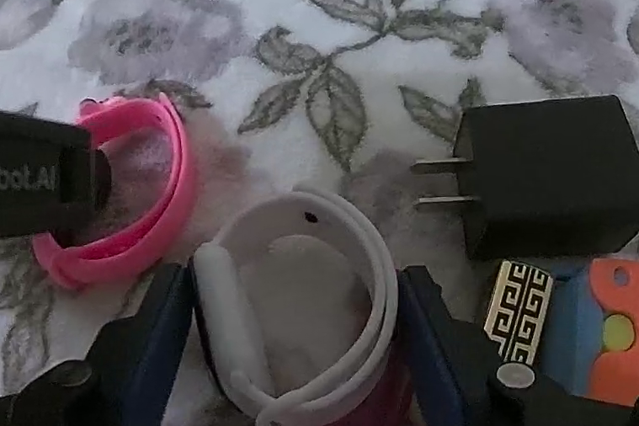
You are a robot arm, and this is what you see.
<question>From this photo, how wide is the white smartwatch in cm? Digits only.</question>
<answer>4.5</answer>
